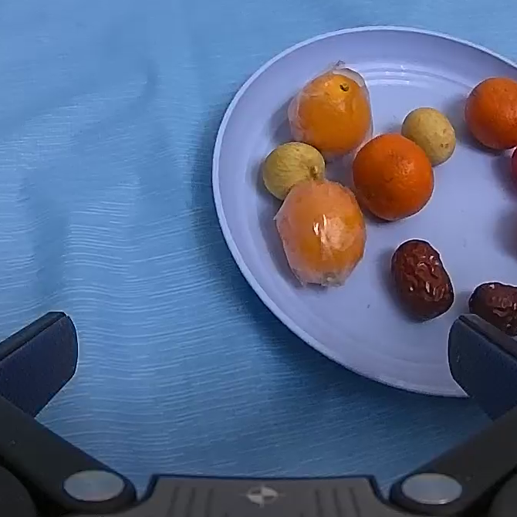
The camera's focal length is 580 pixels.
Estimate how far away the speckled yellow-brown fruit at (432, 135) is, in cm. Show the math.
Real span ≈ 2.8 cm
Edge pixels: (410, 112), (451, 154)
Span in pixels = √((451 - 410)² + (154 - 112)²) = 59 px
Depth = focal length · real span / span in pixels = 580 · 2.8 / 59 = 27.5 cm
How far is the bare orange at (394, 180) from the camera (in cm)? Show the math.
Real span ≈ 3.7 cm
Edge pixels: (373, 138), (411, 214)
Span in pixels = √((411 - 373)² + (214 - 138)²) = 85 px
Depth = focal length · real span / span in pixels = 580 · 3.7 / 85 = 25.2 cm
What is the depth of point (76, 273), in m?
0.234
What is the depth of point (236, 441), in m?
0.199
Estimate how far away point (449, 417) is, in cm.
20.7
